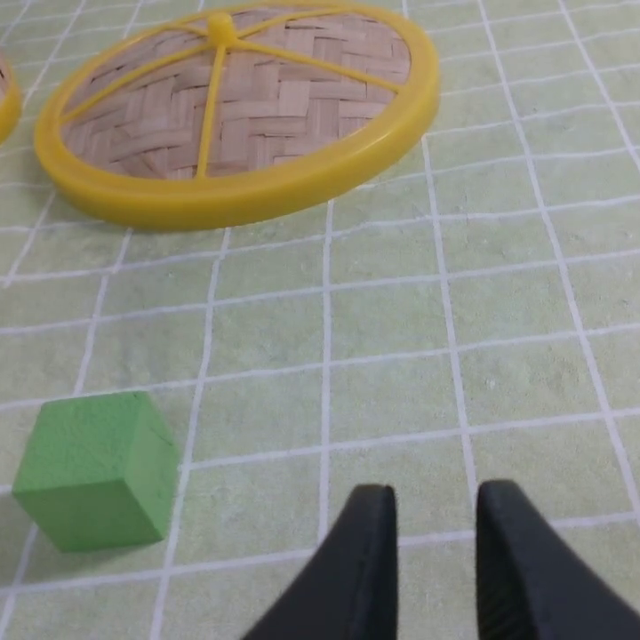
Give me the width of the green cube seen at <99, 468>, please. approx. 5.2 centimeters
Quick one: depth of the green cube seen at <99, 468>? approx. 23.8 centimeters
